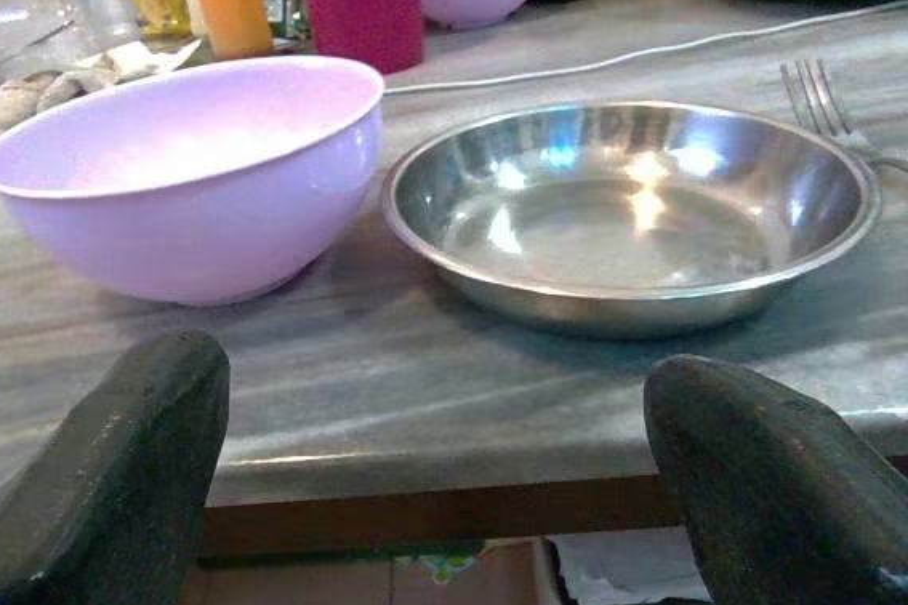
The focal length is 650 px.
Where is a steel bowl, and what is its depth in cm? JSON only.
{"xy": [622, 220], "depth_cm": 25.5}
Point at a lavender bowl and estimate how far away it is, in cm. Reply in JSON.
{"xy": [197, 184], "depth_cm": 18.1}
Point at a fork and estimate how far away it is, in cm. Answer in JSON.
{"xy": [820, 112], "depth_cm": 31.5}
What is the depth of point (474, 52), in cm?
51.6
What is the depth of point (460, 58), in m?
0.50
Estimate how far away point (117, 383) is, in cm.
7.6
